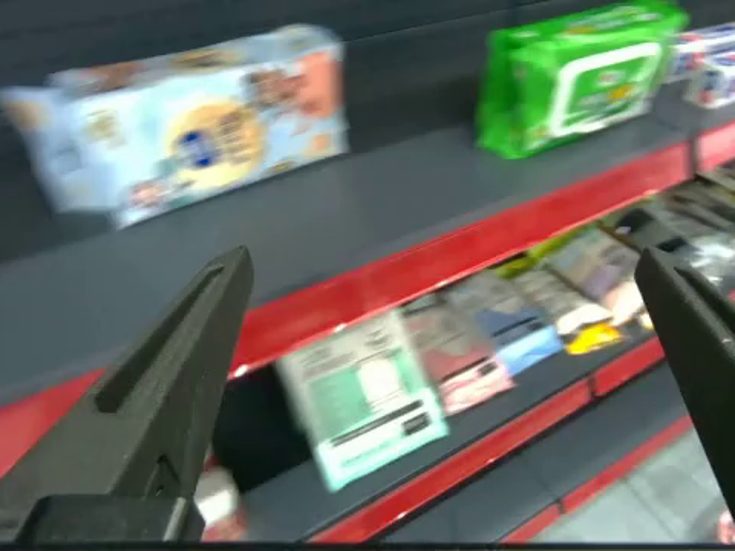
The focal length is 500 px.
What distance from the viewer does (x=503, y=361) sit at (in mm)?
764

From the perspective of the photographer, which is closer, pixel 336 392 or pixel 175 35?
pixel 175 35

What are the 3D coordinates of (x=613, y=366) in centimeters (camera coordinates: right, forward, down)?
(39.9, 79.1, 14.9)

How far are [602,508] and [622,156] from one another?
952 mm

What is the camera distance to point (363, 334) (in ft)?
2.357

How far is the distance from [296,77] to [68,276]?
0.243 metres

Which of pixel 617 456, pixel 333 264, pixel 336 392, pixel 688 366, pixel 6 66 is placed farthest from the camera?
pixel 617 456

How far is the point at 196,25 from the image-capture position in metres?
0.544

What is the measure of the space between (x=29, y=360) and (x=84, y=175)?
17.4cm

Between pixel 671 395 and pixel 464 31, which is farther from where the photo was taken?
pixel 671 395

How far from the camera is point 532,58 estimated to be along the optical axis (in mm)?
406

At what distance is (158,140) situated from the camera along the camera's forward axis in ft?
1.358

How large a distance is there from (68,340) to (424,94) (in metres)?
0.443

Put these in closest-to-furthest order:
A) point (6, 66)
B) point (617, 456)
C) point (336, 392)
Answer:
point (6, 66), point (336, 392), point (617, 456)

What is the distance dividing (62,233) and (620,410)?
1130 mm

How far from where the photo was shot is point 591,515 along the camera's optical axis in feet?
3.581

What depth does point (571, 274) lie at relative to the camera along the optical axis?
0.899 metres

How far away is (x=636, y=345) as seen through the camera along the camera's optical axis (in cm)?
80.9

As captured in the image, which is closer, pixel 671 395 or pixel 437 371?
pixel 437 371

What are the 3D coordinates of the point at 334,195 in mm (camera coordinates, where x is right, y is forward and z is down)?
(-29, 457, -71)

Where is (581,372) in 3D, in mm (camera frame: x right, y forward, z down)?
(340, 781, 156)

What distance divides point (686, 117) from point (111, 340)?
0.573 m

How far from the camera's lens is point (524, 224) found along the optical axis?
427mm
